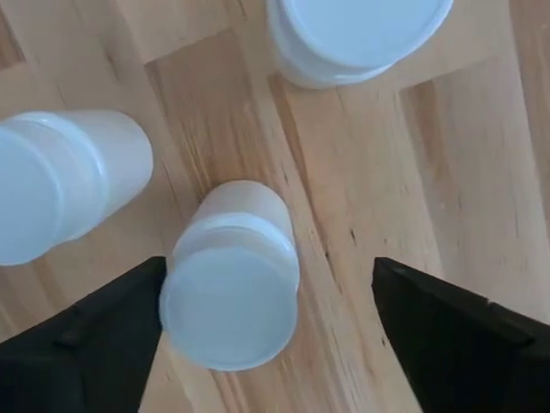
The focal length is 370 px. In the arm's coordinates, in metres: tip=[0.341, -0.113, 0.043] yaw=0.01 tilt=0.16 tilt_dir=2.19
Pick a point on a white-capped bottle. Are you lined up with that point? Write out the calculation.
White-capped bottle: at (232, 275)
Spot straight below the gripper: (274, 271)
Offset right in the image ≈ -0.011 m
Offset up in the image ≈ 0.006 m
Image right, in the arm's axes = (cos(yaw), sin(yaw)) = (cos(0.01), sin(0.01)) = (1.000, 0.010)
Image up, in the arm's axes = (-sin(yaw), cos(yaw)) = (-0.010, 1.000)
Move = offset right * image right + offset up * image up = -0.011 * (1.000, 0.010) + 0.006 * (-0.010, 1.000) = (-0.011, 0.006) m
Goal = tip + move = (0.341, -0.113) + (-0.011, 0.006) = (0.330, -0.107) m
Length of the move = sqrt((-0.011)^2 + 0.006^2) = 0.013 m
Lined up (within 0.02 m)? 0.013 < 0.02, so yes
